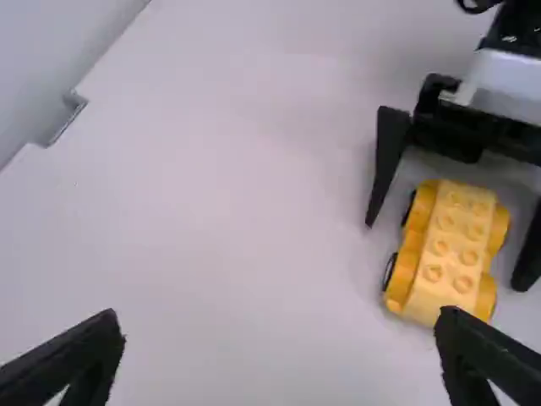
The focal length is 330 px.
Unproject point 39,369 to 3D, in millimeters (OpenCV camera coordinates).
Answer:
(-46, 32, 63)

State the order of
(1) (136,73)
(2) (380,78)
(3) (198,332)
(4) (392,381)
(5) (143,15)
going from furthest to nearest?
(5) (143,15), (1) (136,73), (2) (380,78), (3) (198,332), (4) (392,381)

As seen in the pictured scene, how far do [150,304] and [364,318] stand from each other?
15.1 centimetres

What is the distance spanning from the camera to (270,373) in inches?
8.22

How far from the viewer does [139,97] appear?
1.089 ft

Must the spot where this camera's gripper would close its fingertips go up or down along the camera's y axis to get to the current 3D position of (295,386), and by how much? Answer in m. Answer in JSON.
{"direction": "down", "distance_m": 0.077}

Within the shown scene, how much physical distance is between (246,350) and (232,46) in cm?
29.2

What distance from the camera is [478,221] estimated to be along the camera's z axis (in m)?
0.193

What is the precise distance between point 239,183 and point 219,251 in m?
0.059

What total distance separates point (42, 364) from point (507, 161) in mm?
293

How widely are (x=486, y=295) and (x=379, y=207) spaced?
0.260ft

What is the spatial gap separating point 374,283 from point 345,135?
4.89 inches

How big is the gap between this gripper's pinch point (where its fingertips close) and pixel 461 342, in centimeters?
4.7

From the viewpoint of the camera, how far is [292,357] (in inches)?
8.30

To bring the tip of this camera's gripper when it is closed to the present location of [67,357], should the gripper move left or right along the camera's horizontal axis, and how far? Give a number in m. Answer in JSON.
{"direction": "left", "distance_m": 0.046}

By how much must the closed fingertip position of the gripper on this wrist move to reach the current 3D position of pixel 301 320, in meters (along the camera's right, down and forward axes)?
(0.015, 0.042, 0.125)

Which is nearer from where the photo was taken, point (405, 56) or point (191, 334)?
point (191, 334)

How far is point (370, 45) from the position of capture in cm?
31.7

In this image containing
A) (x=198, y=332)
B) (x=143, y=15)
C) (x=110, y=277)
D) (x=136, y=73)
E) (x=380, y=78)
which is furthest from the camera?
(x=143, y=15)

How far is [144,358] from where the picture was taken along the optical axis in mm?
223

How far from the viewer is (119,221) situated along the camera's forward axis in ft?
0.895

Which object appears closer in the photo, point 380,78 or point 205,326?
point 205,326

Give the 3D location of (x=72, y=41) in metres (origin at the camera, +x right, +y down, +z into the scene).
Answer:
(-0.222, -0.178, 0.354)

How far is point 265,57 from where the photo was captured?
1.084ft

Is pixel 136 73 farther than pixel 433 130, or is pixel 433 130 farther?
pixel 136 73

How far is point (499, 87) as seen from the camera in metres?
0.139

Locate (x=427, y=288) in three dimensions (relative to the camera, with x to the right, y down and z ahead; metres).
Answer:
(0.082, 0.045, 0.181)
